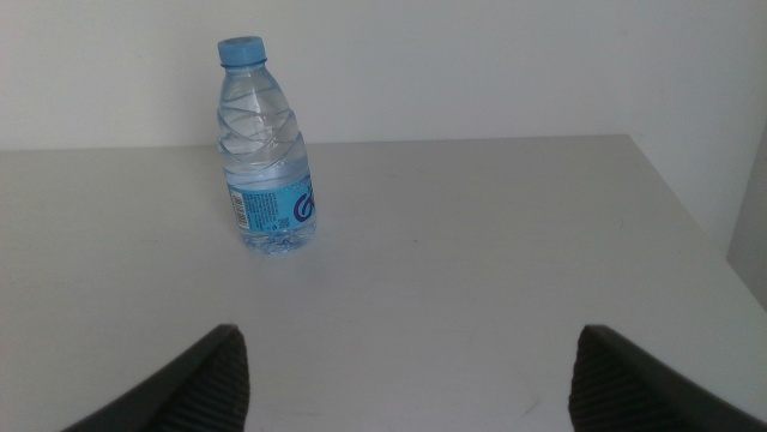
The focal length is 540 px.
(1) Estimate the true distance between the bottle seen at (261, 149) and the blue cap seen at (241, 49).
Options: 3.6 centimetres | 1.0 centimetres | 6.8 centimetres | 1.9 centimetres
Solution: 6.8 centimetres
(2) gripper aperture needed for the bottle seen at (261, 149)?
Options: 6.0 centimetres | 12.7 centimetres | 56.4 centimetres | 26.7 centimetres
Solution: 6.0 centimetres
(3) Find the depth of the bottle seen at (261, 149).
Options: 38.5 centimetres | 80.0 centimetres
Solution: 38.5 centimetres
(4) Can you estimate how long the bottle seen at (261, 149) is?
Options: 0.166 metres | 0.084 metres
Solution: 0.166 metres
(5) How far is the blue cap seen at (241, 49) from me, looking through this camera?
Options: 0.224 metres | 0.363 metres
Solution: 0.363 metres
